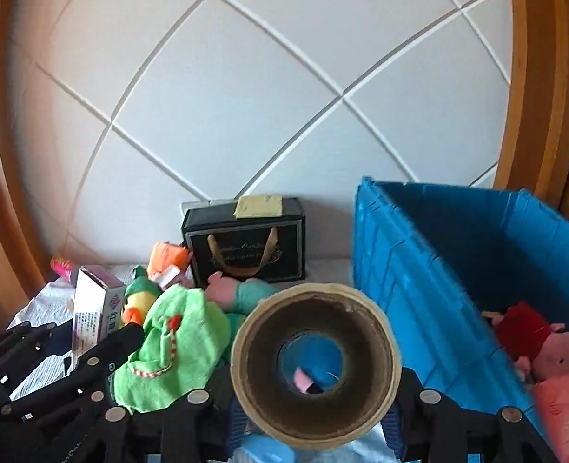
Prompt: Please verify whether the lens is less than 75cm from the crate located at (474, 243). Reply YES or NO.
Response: YES.

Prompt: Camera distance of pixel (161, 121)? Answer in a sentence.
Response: I'd estimate 67.3cm.

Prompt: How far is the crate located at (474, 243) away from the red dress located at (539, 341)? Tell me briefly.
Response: Just about 27.7cm.

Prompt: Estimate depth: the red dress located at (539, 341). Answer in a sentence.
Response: It's about 33.1cm away.

